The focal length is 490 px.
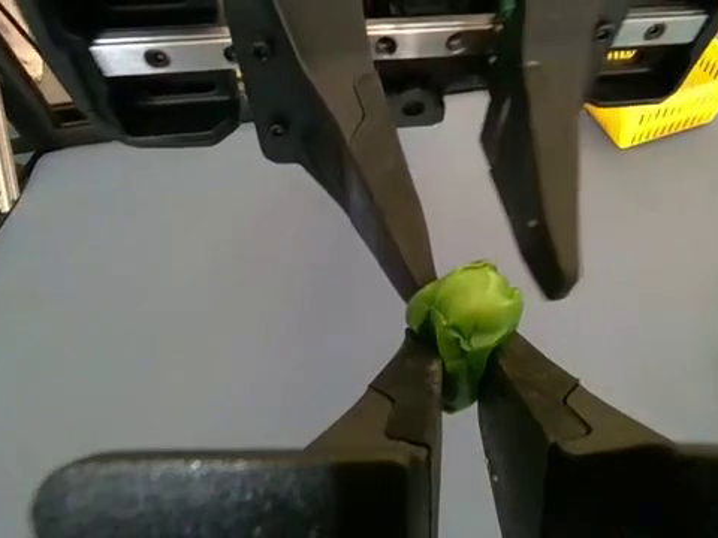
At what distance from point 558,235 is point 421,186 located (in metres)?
0.35

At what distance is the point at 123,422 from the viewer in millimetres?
326

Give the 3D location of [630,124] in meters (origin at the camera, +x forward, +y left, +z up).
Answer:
(0.400, -0.233, 0.124)

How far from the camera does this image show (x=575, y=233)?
0.316 feet

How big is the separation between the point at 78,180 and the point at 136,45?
470 mm

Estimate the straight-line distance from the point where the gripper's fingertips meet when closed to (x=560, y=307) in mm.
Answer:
249

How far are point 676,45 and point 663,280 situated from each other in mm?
226

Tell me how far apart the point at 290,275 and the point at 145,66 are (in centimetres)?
26.4

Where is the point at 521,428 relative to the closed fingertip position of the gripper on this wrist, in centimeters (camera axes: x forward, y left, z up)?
(-4.0, -0.3, -0.4)

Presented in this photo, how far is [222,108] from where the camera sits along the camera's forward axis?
0.515 feet

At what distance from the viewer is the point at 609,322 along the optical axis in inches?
12.27

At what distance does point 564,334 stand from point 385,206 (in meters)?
0.26

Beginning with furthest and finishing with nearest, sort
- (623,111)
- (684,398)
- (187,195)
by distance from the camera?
(187,195), (623,111), (684,398)

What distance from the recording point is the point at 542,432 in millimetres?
60

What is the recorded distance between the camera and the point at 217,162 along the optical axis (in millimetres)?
514

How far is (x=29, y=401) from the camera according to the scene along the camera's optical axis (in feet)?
1.15

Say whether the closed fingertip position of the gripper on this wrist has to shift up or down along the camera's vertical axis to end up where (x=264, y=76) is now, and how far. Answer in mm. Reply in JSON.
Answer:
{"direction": "up", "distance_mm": 66}

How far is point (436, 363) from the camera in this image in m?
0.08

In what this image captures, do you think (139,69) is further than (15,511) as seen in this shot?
No

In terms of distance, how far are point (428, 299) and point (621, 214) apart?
347 mm

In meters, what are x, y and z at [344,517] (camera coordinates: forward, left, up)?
(0.036, 0.001, -0.018)

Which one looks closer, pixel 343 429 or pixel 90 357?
pixel 343 429

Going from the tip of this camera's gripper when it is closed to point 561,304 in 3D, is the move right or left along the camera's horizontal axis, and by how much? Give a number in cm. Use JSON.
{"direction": "right", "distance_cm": 12.1}

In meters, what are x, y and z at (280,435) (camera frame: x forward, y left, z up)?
(0.299, 0.047, -0.101)

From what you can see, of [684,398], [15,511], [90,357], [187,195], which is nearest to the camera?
[684,398]

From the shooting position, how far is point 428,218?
0.41 m

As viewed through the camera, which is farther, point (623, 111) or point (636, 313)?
point (623, 111)
